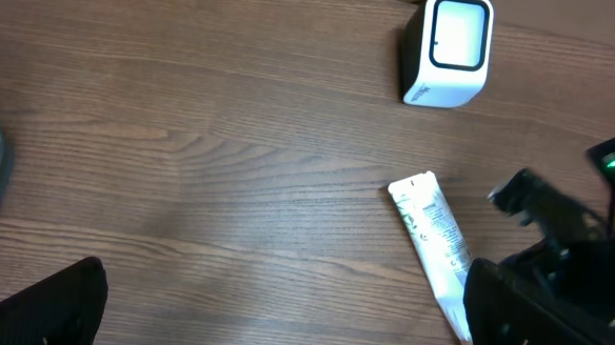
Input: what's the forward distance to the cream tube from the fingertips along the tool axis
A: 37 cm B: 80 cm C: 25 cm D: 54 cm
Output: C
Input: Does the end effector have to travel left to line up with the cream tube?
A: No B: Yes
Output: A
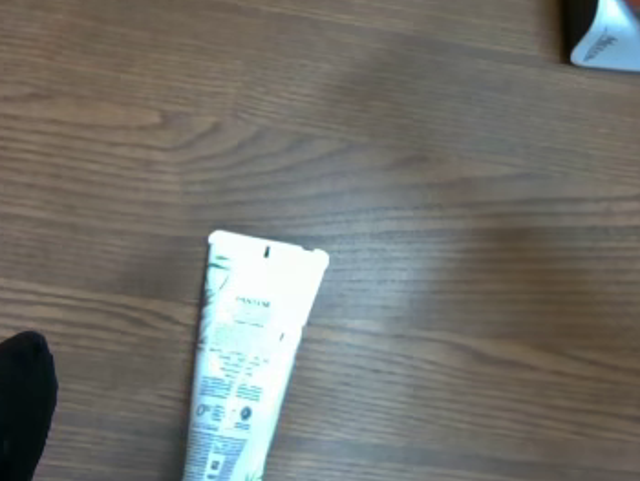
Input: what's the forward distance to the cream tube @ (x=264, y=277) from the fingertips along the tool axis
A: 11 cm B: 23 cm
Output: B
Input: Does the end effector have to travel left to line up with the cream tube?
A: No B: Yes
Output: B
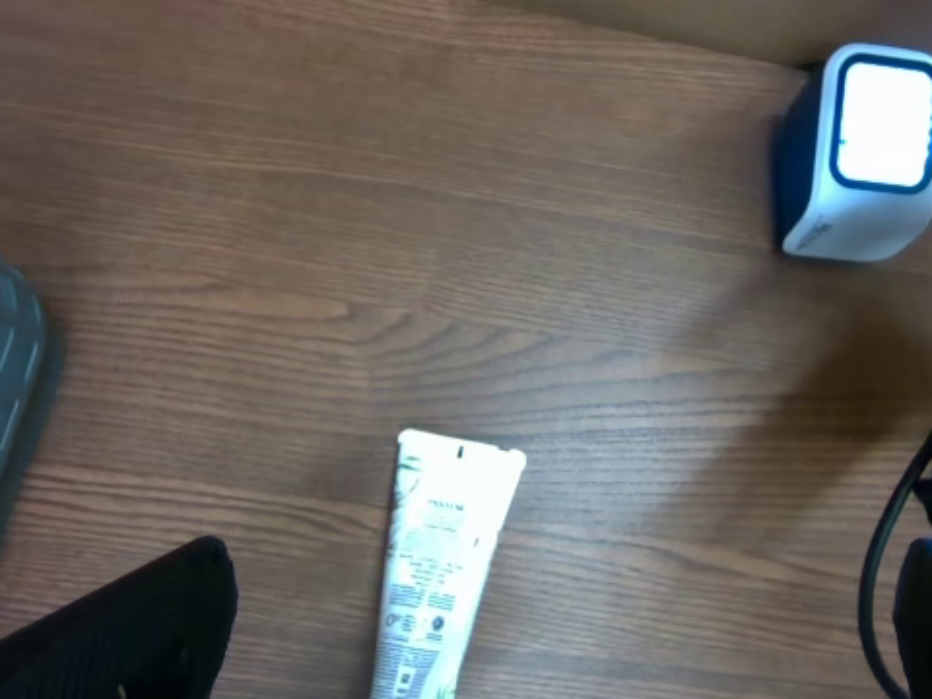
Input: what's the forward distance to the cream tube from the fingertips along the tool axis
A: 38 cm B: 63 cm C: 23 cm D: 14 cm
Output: C
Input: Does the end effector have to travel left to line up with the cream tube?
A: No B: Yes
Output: B
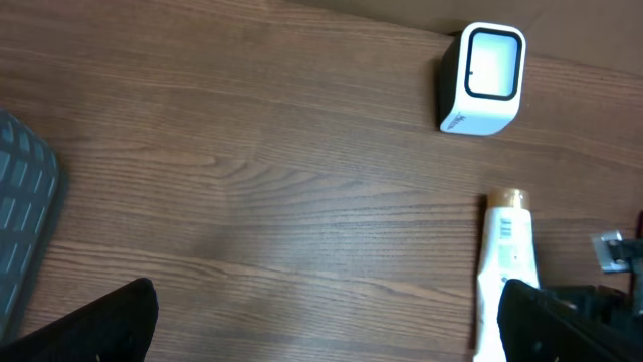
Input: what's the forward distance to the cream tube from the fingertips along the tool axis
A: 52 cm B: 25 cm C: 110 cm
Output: B
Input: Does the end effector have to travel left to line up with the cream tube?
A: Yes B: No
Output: B
